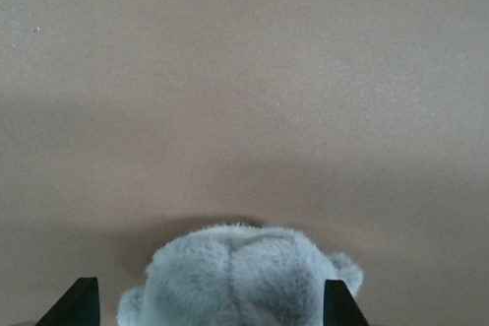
Q1. How far to the side of the end effector does the toy lie in m?
A1. right: 0.007

